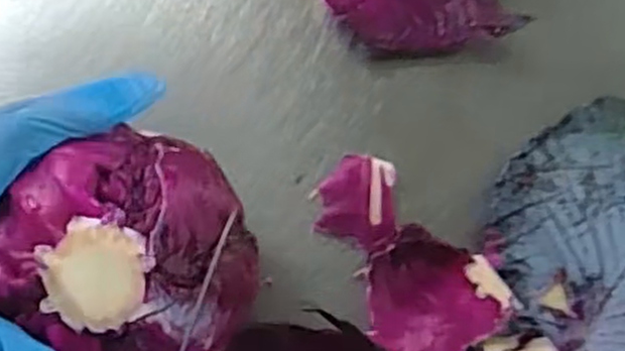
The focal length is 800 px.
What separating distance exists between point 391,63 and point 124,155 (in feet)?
0.656

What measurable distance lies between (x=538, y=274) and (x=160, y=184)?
0.753 feet

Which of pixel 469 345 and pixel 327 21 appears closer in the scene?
pixel 469 345

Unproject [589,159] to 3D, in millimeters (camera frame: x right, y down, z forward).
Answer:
(151, -9, 435)

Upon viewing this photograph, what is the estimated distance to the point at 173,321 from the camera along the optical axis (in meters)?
0.328

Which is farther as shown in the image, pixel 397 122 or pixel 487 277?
pixel 397 122

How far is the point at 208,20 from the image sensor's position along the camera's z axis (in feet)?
1.605

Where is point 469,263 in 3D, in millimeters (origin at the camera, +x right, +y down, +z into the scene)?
(85, 48, 430)

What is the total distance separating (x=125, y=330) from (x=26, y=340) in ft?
0.123

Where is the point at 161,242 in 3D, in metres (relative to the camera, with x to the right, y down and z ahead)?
(-0.062, 0.028, 0.329)

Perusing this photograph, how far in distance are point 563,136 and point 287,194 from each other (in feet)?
0.517

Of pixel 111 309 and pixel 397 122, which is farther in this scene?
pixel 397 122

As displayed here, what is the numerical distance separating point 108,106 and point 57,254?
67 mm

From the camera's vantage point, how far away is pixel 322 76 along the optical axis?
478mm

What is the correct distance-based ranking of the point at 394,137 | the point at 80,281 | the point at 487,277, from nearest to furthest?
the point at 80,281 < the point at 487,277 < the point at 394,137

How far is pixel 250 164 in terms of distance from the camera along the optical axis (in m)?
0.473

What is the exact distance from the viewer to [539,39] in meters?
0.493

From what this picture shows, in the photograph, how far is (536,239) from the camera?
1.486ft

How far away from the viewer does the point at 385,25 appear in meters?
0.482

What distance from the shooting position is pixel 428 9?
485 millimetres

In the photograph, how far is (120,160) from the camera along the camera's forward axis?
0.342 metres

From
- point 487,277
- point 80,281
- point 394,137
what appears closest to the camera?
point 80,281

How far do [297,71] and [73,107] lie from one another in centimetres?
17.5
